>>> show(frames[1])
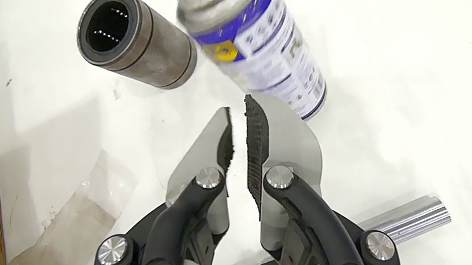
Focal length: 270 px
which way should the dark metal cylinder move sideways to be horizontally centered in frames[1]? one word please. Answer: right
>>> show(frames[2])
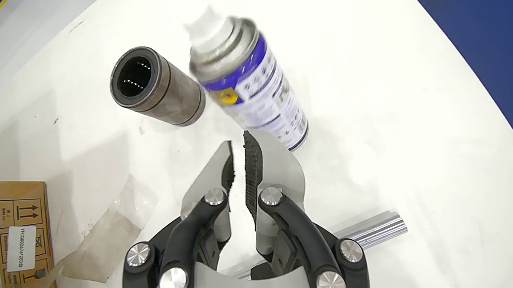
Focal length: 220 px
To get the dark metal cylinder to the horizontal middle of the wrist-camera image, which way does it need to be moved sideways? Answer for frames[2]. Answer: right
